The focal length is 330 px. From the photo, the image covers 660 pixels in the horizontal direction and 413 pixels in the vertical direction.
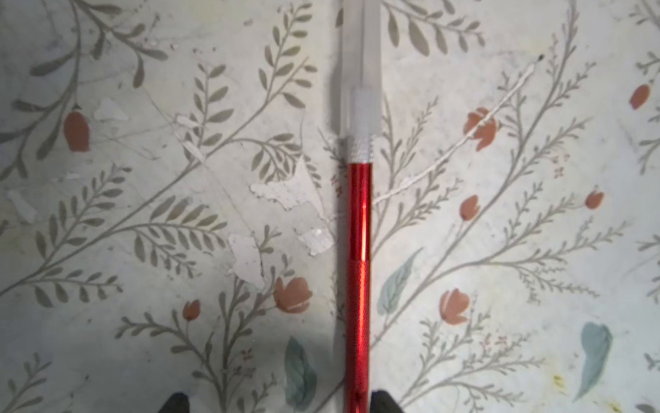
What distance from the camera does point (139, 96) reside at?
0.299 feet

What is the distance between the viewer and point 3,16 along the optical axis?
0.263ft

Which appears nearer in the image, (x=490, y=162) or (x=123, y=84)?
(x=123, y=84)

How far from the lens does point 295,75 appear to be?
0.103 m

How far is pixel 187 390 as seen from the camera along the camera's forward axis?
98mm

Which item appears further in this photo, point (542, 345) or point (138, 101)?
point (542, 345)

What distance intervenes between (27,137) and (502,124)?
0.149m

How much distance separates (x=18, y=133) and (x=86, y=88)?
0.90 inches

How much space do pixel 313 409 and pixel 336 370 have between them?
0.048 ft

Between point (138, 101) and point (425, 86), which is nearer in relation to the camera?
point (138, 101)

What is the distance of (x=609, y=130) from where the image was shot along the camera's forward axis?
13.4 cm

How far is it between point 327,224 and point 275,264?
0.021 m

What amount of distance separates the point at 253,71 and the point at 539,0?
97 millimetres

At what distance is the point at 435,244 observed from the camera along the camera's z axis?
0.119m

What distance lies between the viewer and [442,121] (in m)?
0.117

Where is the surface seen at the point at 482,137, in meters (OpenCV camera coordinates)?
(0.049, -0.021, 0.122)

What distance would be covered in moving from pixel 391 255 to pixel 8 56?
0.128 m

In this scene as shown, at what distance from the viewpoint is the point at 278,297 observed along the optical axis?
105mm

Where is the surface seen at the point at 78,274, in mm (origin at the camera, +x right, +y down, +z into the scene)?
(-76, 19, 88)

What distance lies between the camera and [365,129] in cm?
10.1

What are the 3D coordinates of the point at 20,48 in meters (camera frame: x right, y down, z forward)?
(-0.087, -0.042, 0.082)
